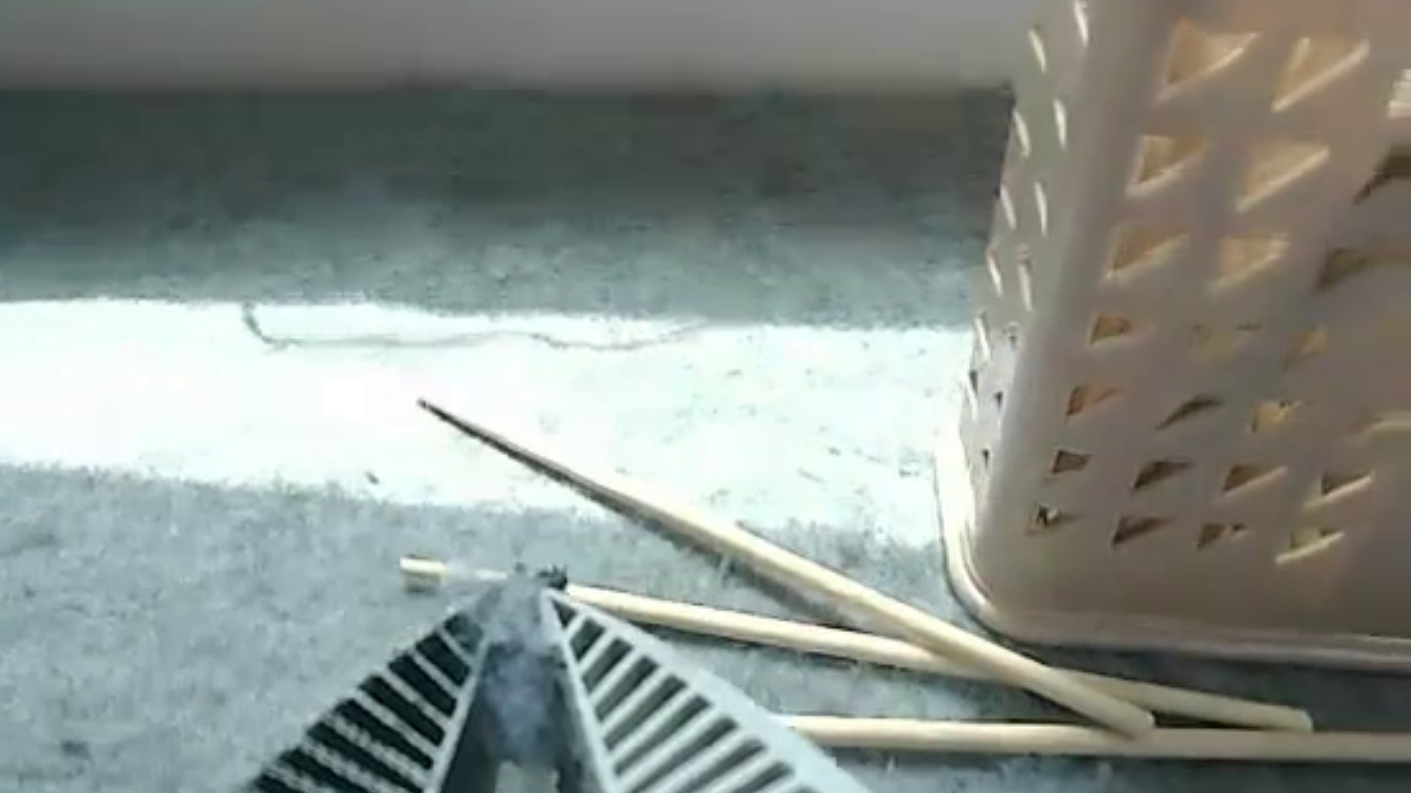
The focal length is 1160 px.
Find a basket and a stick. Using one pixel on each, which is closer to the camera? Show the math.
Basket: pixel (1173, 470), depth: about 21.4 cm
Stick: pixel (781, 565), depth: about 25.7 cm
Comparison: 21.4 < 25.7
Closer: basket
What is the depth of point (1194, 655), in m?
0.241
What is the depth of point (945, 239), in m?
0.365
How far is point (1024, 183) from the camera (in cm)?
22.2
